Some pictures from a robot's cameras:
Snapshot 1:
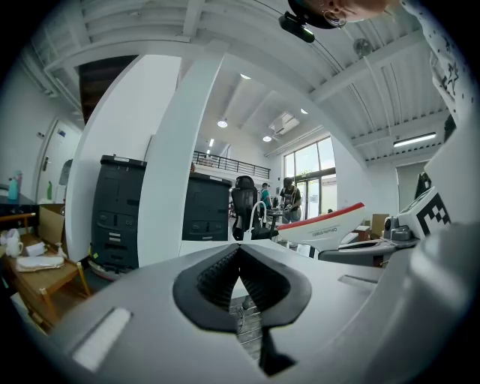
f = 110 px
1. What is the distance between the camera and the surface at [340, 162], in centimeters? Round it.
375cm
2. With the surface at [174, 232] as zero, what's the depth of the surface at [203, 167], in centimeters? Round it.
515cm
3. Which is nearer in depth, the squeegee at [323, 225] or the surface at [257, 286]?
The surface at [257, 286]
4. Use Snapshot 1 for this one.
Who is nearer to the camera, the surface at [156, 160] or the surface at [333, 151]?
The surface at [156, 160]
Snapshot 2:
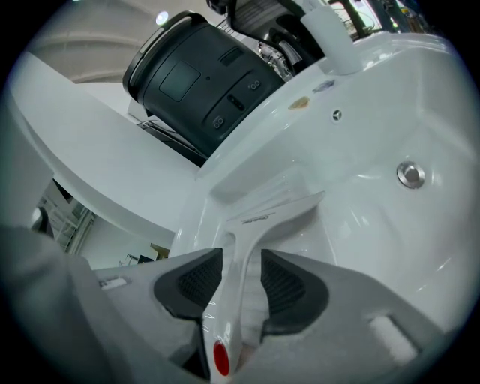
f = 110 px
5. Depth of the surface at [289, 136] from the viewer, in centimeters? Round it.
15cm
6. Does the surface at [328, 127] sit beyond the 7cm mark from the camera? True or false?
True
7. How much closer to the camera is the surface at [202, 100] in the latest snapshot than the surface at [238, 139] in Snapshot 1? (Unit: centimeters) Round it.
628cm
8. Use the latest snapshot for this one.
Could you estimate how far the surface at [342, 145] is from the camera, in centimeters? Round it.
12cm
